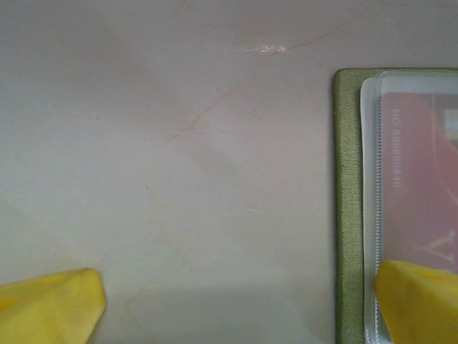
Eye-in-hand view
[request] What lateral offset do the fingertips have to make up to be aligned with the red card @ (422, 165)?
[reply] right by 7.0 cm
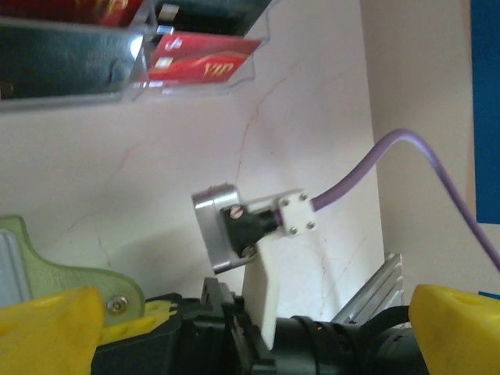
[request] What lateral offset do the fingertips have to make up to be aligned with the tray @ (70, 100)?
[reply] left by 10.9 cm
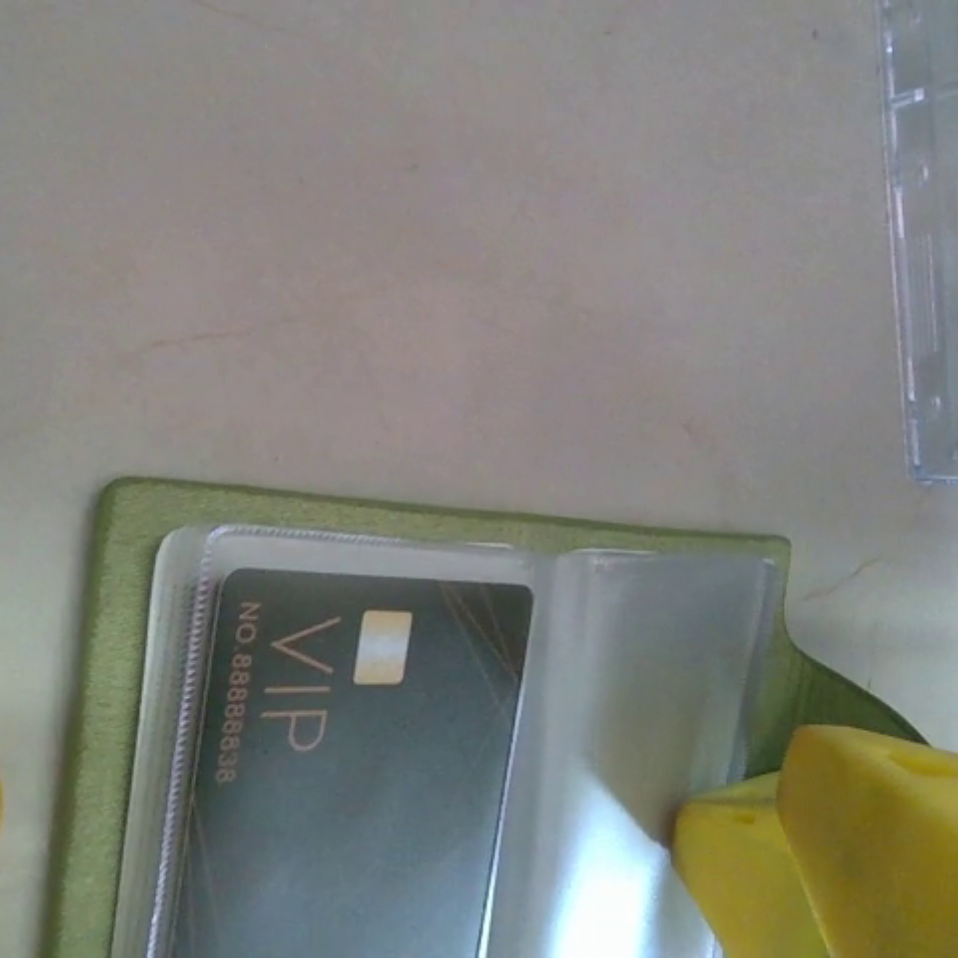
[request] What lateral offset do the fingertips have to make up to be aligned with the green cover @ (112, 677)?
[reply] left by 3.8 cm
